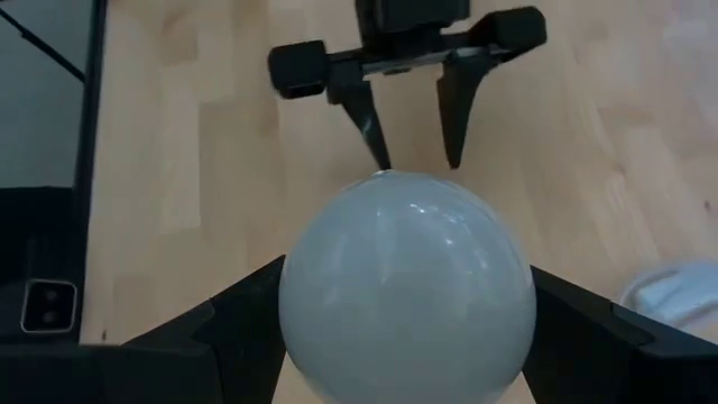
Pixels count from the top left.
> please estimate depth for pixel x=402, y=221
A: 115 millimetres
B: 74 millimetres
B
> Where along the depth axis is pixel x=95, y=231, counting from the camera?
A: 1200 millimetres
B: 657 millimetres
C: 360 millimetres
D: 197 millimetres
C
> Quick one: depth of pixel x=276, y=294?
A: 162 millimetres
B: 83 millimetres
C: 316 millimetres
B
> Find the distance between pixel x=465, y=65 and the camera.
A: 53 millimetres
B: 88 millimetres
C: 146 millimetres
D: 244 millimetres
D
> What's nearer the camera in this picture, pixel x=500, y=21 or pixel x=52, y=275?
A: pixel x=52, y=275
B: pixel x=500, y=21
B
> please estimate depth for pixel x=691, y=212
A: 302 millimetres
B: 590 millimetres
A
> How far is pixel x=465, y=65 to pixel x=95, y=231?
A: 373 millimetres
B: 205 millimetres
A
